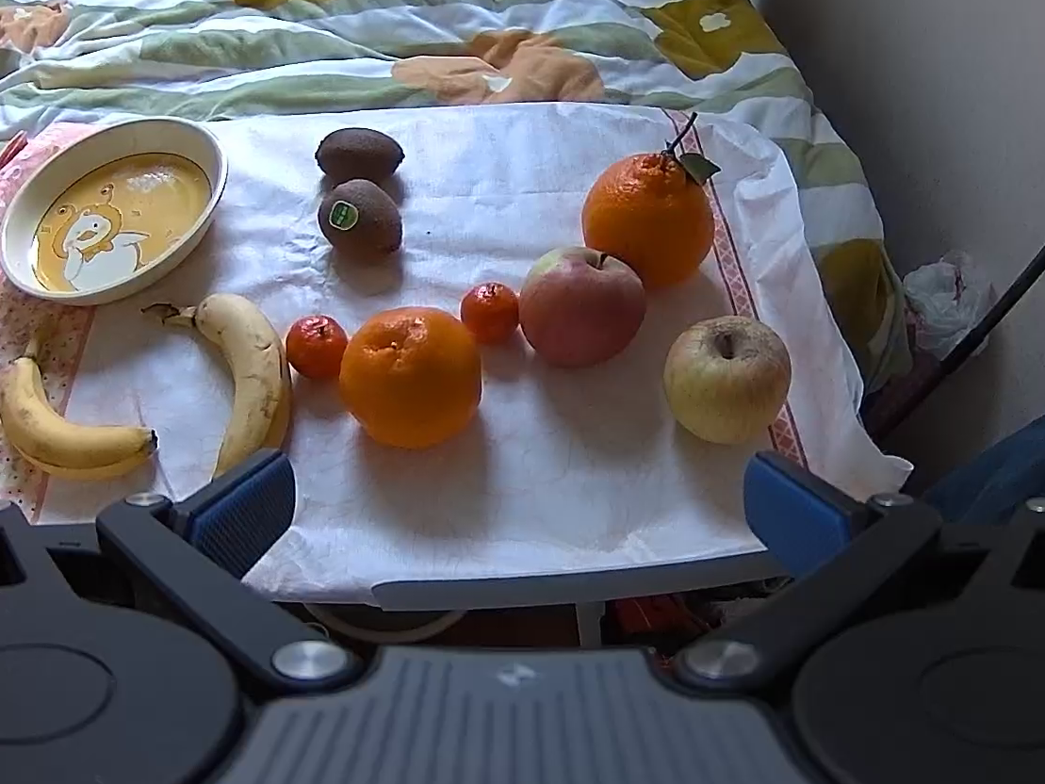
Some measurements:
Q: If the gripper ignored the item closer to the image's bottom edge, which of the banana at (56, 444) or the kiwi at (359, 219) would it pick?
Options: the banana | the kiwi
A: the kiwi
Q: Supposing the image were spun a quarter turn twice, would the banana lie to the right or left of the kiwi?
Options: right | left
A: right
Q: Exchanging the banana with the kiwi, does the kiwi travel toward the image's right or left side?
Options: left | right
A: left
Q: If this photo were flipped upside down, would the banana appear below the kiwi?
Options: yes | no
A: no
